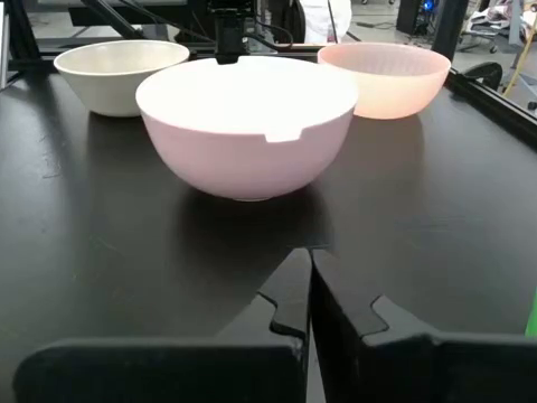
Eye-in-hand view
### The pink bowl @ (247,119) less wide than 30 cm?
yes

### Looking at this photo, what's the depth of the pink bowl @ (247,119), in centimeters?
39.1 cm

